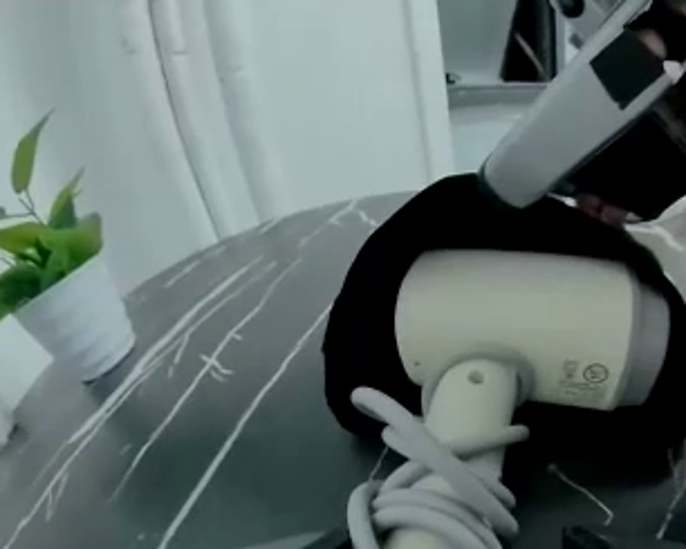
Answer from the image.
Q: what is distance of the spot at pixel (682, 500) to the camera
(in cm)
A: The depth is 6.9 cm.
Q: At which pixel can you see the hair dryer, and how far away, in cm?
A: (539, 337), 10.3 cm
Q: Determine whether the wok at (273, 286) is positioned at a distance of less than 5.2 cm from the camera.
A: I can't tell, because I don't see any wok.
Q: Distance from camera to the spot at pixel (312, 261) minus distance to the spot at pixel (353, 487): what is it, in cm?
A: It's 27.5 cm farther away.
